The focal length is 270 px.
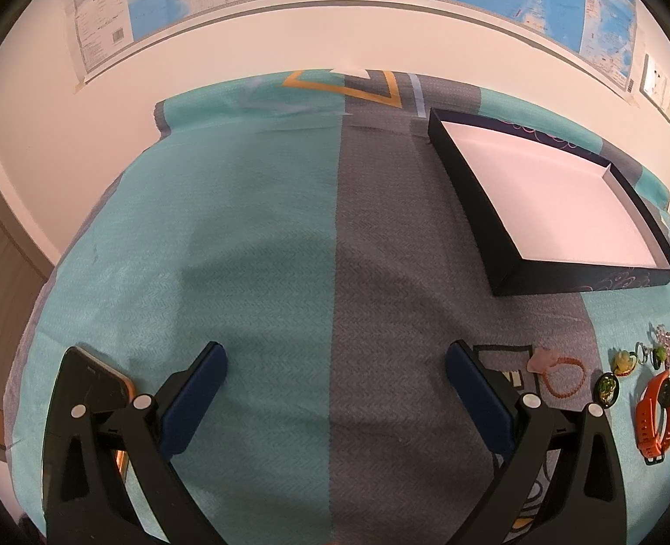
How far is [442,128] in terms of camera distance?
17.9 cm

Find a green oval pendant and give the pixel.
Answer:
(607, 388)

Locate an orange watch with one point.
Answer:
(656, 410)

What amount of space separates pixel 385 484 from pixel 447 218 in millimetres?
151

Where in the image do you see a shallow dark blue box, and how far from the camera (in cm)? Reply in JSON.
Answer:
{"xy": [499, 233], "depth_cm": 11.5}

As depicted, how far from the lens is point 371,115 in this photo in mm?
248

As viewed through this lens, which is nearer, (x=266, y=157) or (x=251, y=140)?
(x=266, y=157)

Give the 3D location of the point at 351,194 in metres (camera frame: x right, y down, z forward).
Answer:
(0.011, -0.052, 0.172)

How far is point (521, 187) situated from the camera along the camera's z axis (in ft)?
0.594

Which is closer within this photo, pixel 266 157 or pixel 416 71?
pixel 266 157

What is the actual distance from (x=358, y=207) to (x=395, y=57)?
234 mm

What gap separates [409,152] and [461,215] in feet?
0.268

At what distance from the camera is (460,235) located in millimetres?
150

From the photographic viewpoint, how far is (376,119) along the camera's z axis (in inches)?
9.55

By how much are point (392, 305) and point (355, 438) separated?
6.3 centimetres

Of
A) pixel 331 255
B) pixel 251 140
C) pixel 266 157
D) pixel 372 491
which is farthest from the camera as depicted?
pixel 251 140

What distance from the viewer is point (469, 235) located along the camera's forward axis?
0.150m

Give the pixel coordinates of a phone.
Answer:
[85, 399]

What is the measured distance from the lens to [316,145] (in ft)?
0.704

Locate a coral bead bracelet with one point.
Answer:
(562, 377)

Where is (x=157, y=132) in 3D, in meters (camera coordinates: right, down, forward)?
(-0.286, -0.225, 0.318)

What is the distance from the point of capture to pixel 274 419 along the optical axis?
0.095m
